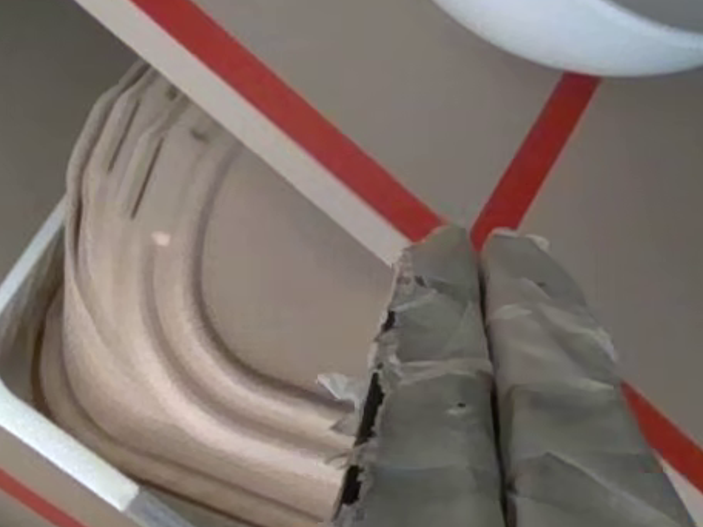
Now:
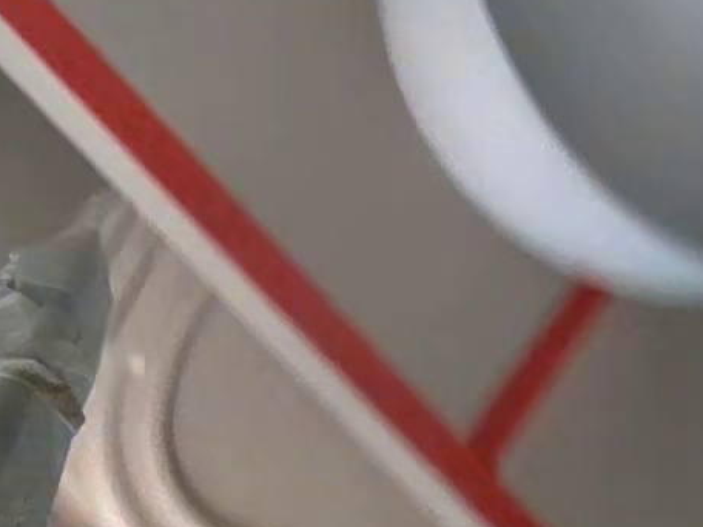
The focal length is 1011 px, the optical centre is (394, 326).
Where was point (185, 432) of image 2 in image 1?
[212, 290]
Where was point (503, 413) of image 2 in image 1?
[502, 217]
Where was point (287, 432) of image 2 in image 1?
[308, 286]
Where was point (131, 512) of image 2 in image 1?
[175, 373]
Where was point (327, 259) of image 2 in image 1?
[328, 89]
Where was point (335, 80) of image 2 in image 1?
out of view
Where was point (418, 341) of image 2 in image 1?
[418, 156]
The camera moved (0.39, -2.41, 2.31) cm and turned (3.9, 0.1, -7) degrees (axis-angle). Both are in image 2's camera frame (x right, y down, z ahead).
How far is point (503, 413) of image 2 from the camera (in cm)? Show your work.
Same point in image 1: (502, 217)
Lens distortion: small
Corrected for the turn = (502, 217) rotated by (-3.9, -0.1, 7) degrees = (508, 300)
Parallax in y = 300 - 413 = -113 px
Pixels from centre = 300 - 326 = -26 px
Depth = (focal length × move down - pixels from centre × move ahead) / parallax = (1011 × (-2.41) - (-26) × 2.31) / (-113) = (-2436.51 - (-60.06)) / (-113) = -2376.45 / (-113) = 21.0 cm
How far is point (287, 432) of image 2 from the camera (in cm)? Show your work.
Same point in image 1: (308, 286)
Lens distortion: small
Corrected for the turn = (308, 286) rotated by (-3.9, -0.1, 7) degrees = (308, 344)
Parallax in y = 344 - 432 = -88 px
Pixels from centre = 344 - 326 = 18 px
Depth = (focal length × move down - pixels from centre × move ahead) / parallax = (1011 × (-2.41) - 18 × 2.31) / (-88) = (-2436.51 - 41.58) / (-88) = -2478.09 / (-88) = 28.2 cm
